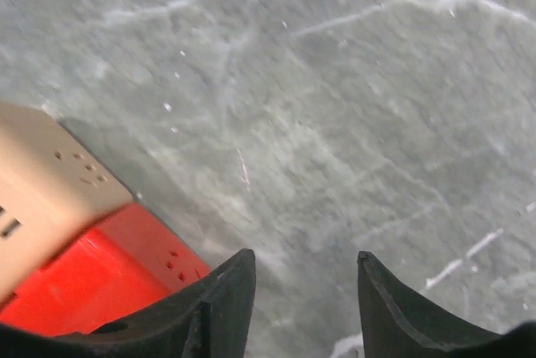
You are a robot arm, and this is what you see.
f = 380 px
Placing cropped thumbnails of the red plug located at (129,264) and the beige socket located at (27,189) side by side in their original left-to-right order, which would be at the left end, the red plug located at (129,264) or the beige socket located at (27,189)? Answer: The beige socket.
Were the photo printed and hung upside down on a wall, which of the beige socket located at (27,189) or the red plug located at (129,264) would be seen nearer the floor? Answer: The beige socket.
If the beige socket located at (27,189) tows the red plug located at (129,264) behind it, which way is the pair heading in the image, left or right? Answer: Left.
